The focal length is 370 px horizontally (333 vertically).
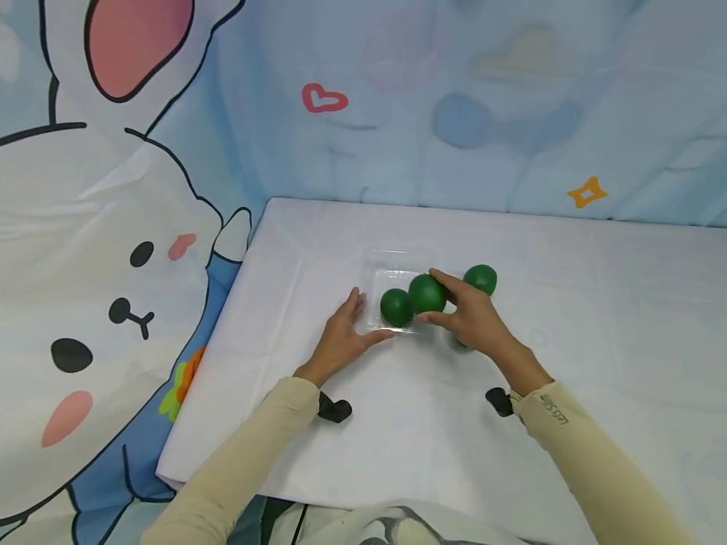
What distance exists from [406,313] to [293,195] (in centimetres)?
39.3

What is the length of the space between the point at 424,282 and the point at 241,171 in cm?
40.1

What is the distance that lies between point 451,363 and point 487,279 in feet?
0.556

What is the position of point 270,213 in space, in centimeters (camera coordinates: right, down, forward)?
(-19.8, -13.9, 79.1)

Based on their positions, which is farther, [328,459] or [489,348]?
[328,459]

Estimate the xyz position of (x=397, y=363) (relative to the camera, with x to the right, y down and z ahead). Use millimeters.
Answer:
(56, 164, 601)

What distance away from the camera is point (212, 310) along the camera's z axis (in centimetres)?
64.1

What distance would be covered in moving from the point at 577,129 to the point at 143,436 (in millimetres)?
788

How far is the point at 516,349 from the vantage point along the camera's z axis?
431 mm

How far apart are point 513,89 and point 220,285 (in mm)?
577

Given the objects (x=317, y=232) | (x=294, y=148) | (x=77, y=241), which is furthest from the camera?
(x=317, y=232)

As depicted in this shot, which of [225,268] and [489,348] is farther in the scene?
[225,268]

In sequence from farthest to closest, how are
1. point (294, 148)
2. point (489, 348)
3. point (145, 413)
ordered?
point (294, 148) → point (145, 413) → point (489, 348)

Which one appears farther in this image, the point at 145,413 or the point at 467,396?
the point at 467,396

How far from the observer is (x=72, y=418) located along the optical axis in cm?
36.0

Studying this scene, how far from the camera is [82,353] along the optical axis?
0.380 metres

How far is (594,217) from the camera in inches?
29.79

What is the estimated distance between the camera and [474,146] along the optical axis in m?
0.632

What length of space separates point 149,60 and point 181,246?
258 millimetres

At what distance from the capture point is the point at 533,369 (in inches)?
16.33

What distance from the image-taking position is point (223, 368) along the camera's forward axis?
0.610m

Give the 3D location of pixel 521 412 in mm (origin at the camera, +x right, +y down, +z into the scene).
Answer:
(172, 169, 404)

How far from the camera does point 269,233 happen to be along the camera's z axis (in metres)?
0.761
